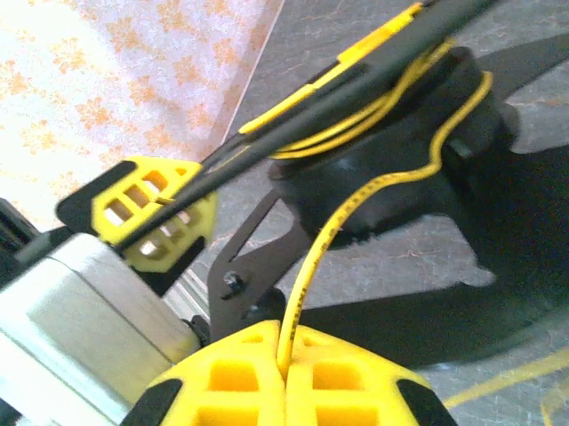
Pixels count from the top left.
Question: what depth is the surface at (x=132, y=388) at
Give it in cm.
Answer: 7.4 centimeters

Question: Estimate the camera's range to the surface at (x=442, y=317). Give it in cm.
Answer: 9.6 centimeters

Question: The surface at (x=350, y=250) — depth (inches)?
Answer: 18.6 inches

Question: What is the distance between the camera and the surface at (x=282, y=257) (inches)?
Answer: 7.4 inches

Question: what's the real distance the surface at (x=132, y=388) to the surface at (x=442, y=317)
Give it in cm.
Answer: 8.0 centimeters

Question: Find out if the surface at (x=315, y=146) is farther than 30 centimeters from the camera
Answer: no

